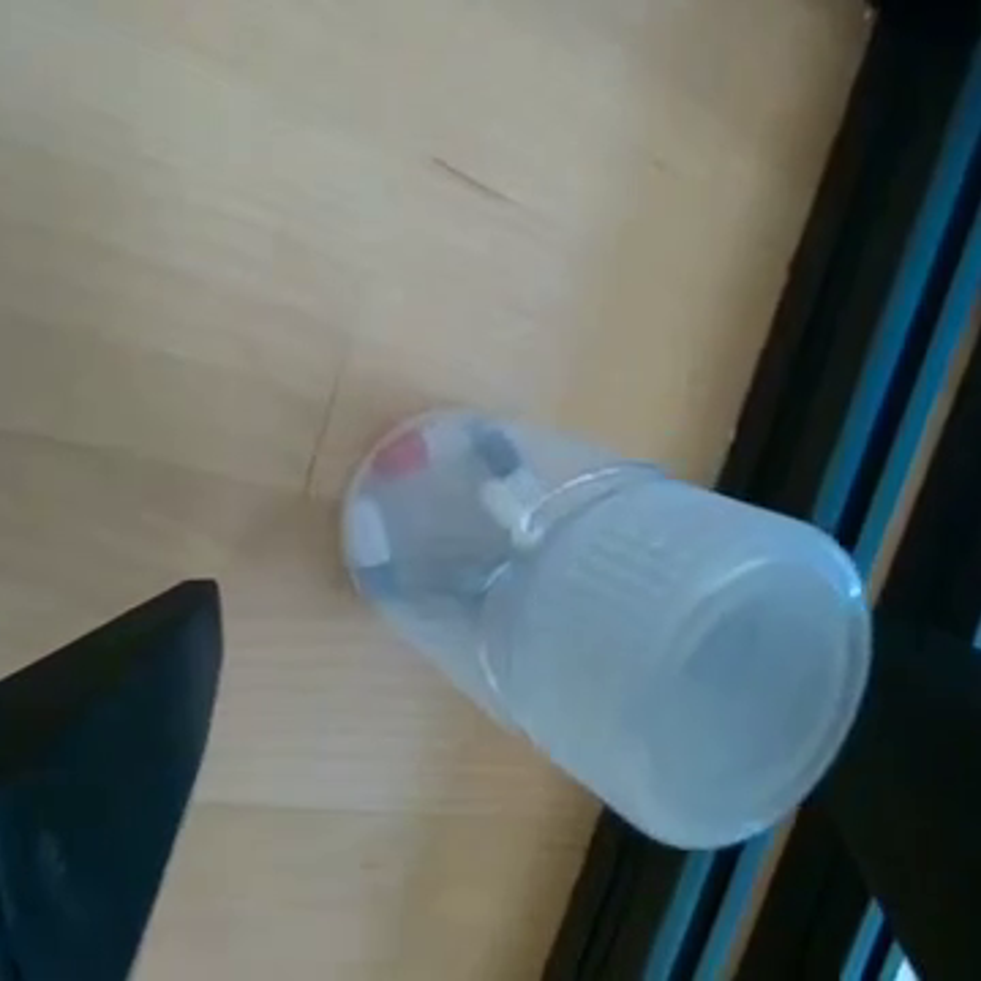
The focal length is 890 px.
The real width of the white cap is roughly 3.5 cm.
The camera sees the black frame rail at a depth of 13.9 cm.
The depth of the white cap is 8.3 cm.
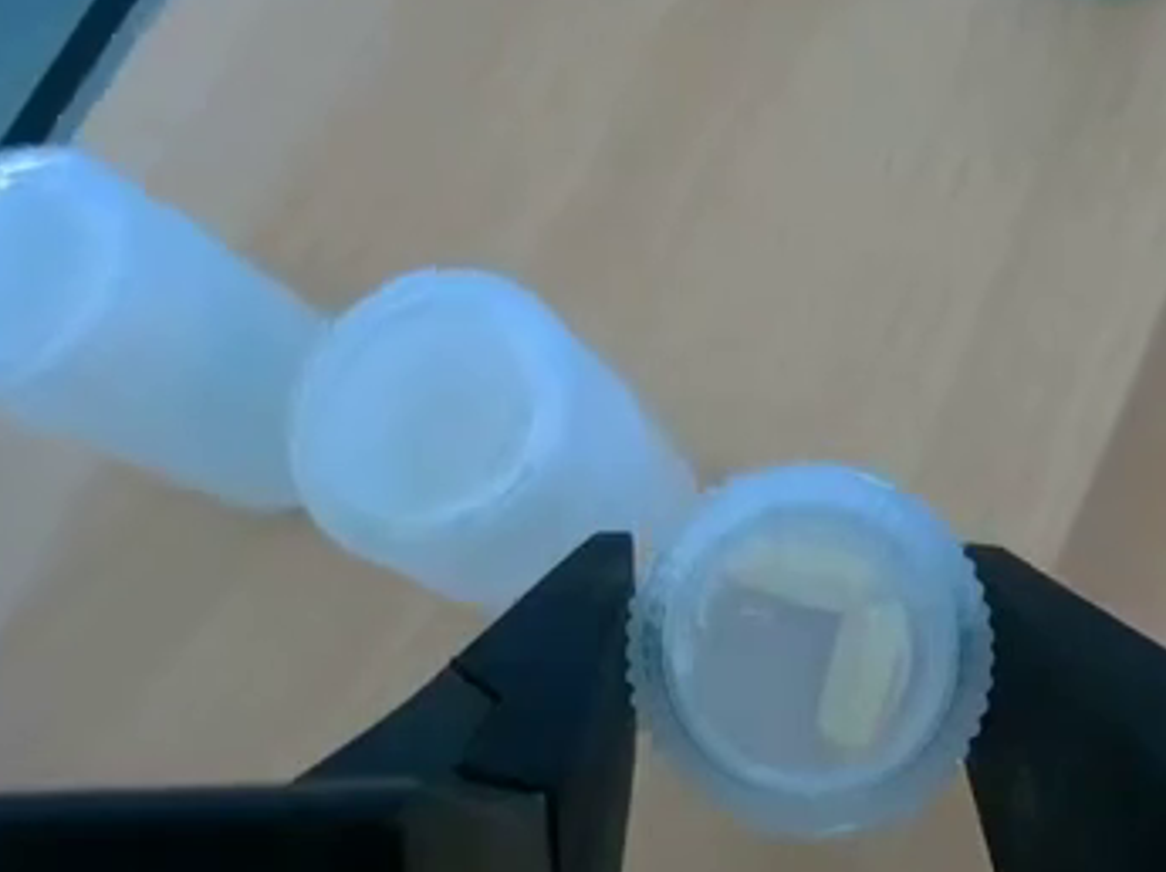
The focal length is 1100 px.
The camera sees the white cap at a depth of 9.4 cm.
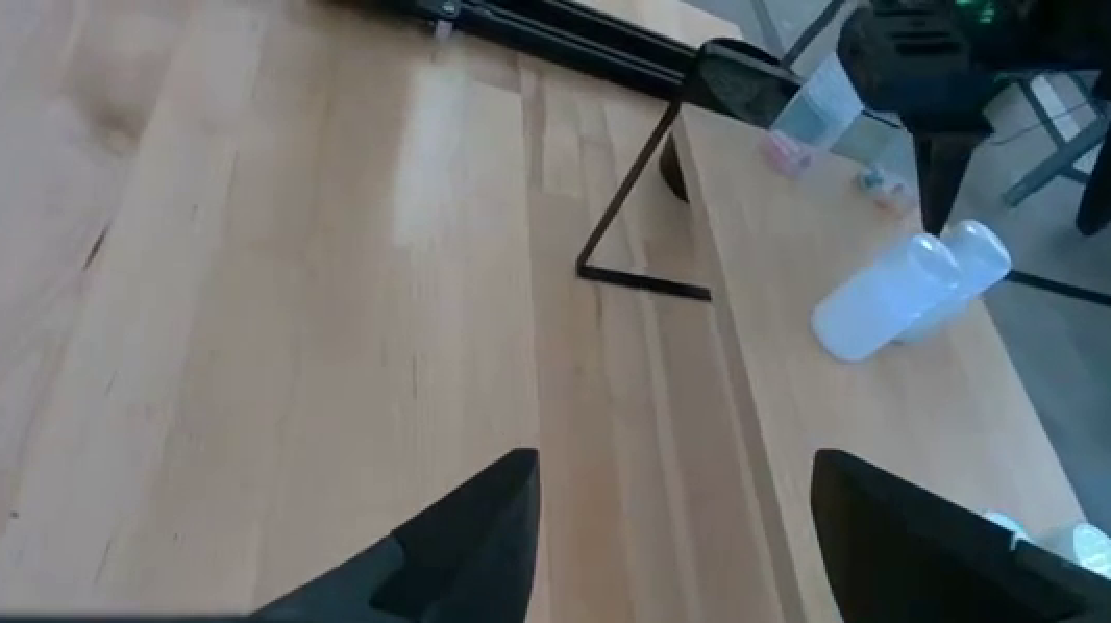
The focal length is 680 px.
The camera sees the white bottle at a depth of 28.6 cm.
